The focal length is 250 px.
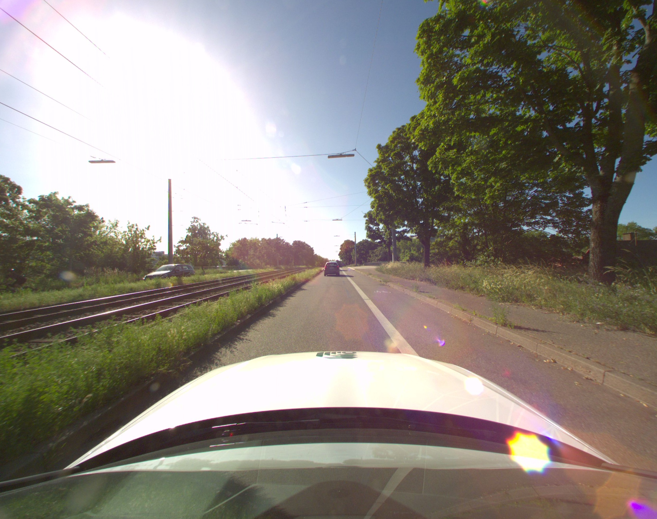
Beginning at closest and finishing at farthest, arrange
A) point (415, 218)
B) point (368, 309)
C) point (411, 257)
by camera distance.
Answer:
point (368, 309) → point (415, 218) → point (411, 257)

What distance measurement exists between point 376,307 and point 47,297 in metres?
11.7

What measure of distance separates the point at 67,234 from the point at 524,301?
2517 centimetres

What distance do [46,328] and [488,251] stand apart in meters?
22.5

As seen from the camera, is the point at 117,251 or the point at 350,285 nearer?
the point at 350,285

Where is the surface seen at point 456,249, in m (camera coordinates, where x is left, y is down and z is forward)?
(-12.25, -0.79, 24.46)

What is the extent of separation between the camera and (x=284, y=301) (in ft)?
31.4

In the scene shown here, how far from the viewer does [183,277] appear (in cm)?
1792

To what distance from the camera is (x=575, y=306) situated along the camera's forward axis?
5655mm

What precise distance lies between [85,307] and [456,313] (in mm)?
12550

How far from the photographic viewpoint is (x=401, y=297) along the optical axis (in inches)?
398

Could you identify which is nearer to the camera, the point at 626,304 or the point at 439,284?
the point at 626,304

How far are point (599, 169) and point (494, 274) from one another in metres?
4.28

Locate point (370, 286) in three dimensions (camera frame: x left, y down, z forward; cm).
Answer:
(-224, 167, 1476)

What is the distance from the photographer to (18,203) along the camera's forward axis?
52.9ft

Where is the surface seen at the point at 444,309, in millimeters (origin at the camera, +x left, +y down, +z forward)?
(-3433, 1572, 7578)

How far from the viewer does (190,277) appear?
1856cm

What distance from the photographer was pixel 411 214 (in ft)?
48.7

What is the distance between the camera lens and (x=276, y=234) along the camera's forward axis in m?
79.4

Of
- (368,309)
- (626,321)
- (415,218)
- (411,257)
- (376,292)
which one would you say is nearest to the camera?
(626,321)

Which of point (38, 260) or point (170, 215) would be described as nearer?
point (38, 260)

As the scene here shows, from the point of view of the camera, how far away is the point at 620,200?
5.73 metres

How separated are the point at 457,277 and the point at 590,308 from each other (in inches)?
247
